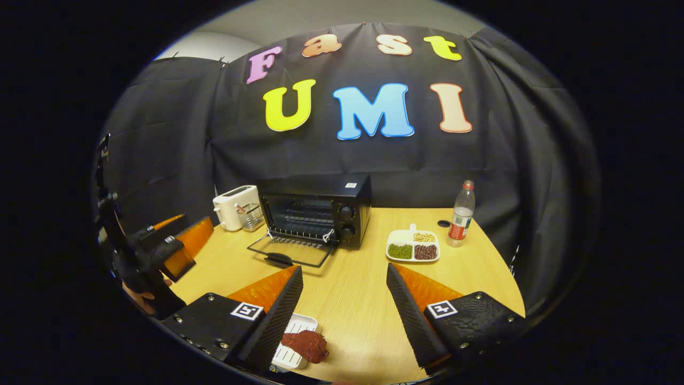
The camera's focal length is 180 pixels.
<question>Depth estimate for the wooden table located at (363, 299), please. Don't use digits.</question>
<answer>Twenty-nine centimetres</answer>
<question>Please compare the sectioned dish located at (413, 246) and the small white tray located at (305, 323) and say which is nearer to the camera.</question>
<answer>The small white tray</answer>
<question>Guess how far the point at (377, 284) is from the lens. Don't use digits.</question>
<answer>Thirty-two centimetres</answer>
